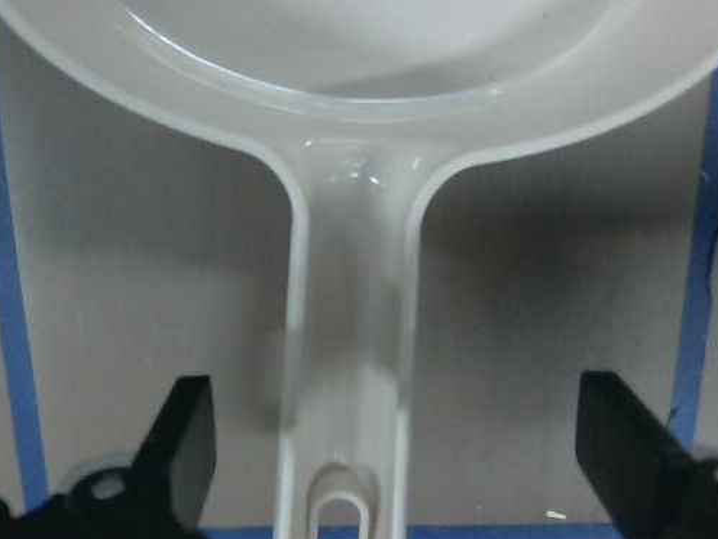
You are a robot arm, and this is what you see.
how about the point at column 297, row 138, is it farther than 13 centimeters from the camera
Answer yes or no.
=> yes
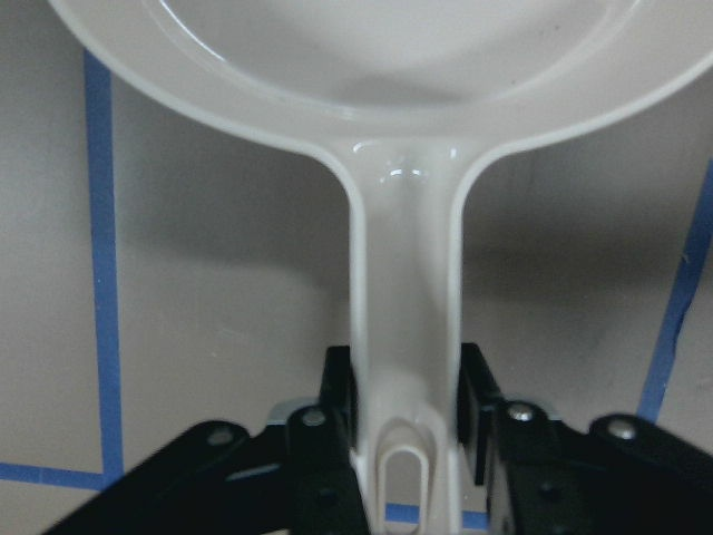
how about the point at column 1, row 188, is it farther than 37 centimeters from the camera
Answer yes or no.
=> no
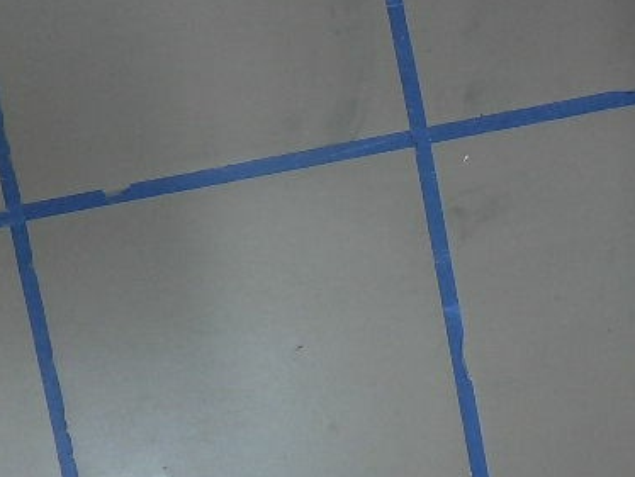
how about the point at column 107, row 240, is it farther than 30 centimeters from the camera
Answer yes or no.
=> yes
